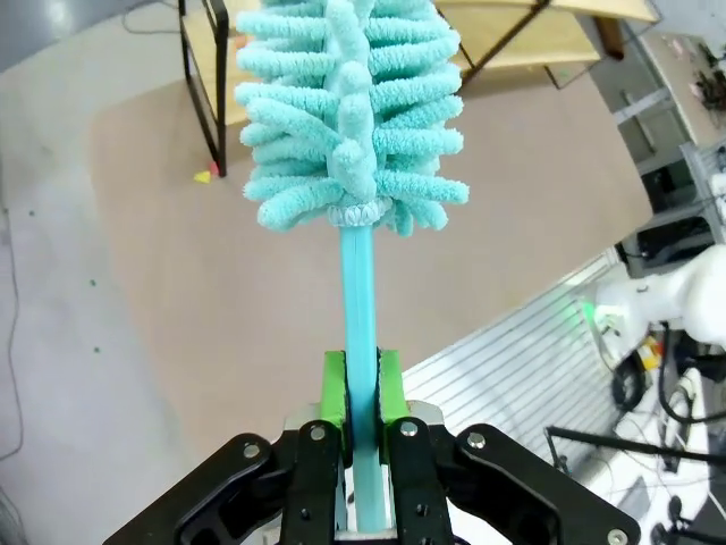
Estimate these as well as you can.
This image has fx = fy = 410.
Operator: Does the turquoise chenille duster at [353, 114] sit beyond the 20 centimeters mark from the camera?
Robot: No.
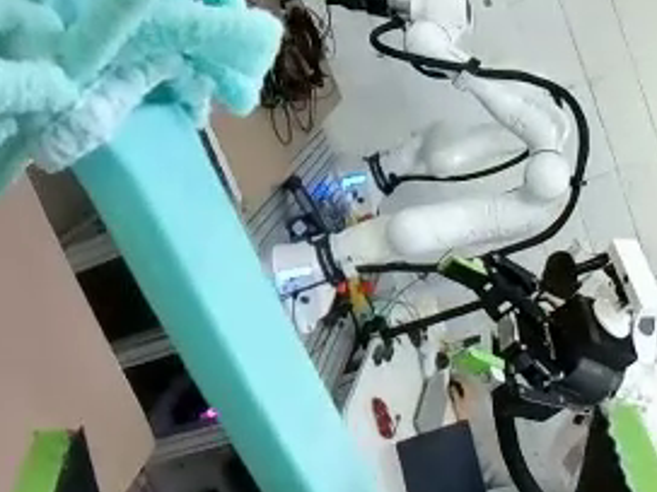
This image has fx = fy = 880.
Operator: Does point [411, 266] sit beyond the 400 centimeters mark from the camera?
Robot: No.
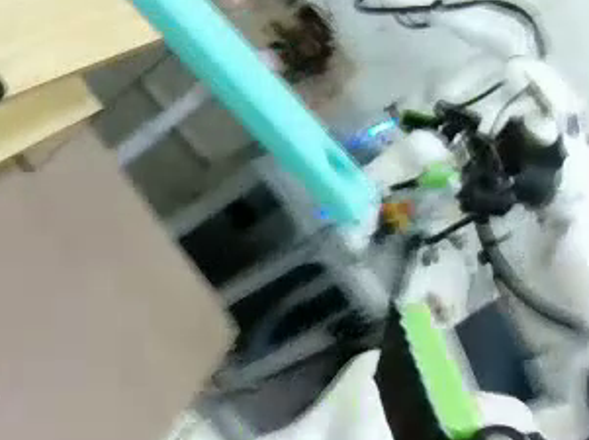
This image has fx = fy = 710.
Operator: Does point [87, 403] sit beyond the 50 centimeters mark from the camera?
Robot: Yes.
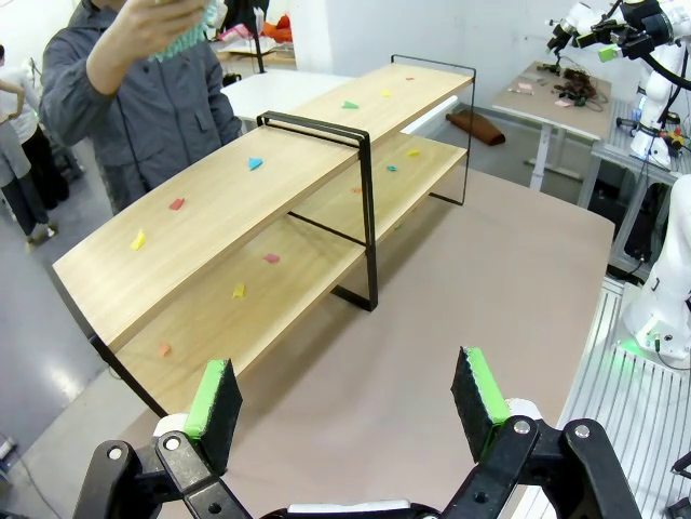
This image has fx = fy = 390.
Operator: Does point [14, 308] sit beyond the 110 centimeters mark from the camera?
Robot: Yes.
